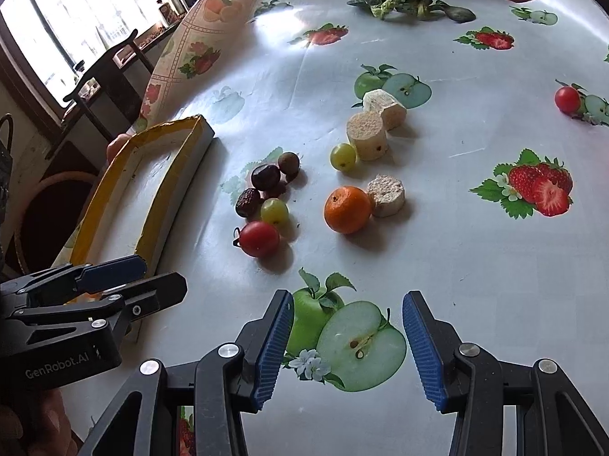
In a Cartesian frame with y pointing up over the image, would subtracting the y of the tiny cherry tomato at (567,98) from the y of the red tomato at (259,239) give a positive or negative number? negative
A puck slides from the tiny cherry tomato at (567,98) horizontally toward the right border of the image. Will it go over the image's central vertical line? no
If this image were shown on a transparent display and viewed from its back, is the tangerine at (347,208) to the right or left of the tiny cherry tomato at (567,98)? right
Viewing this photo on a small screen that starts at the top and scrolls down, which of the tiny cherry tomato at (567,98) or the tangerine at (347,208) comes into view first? the tiny cherry tomato
